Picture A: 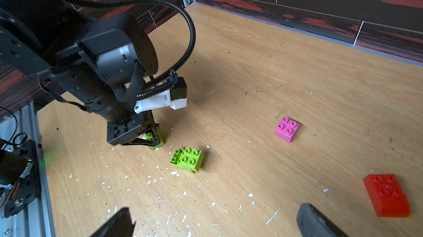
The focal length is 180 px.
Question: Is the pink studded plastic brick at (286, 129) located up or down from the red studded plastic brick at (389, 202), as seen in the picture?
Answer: up

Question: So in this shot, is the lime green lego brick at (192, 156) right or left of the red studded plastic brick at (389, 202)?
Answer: left

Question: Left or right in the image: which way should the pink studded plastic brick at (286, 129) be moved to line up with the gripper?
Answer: left

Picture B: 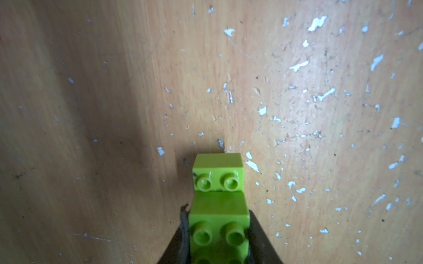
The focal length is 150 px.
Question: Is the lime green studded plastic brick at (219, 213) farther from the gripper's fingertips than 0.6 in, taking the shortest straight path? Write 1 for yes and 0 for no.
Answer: 1

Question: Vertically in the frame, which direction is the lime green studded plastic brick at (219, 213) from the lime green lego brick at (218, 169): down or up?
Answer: down

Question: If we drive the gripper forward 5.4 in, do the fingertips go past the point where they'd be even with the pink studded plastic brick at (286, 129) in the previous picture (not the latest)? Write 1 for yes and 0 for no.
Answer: 0

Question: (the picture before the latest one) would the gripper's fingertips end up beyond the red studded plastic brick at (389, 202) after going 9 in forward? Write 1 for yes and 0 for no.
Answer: 1

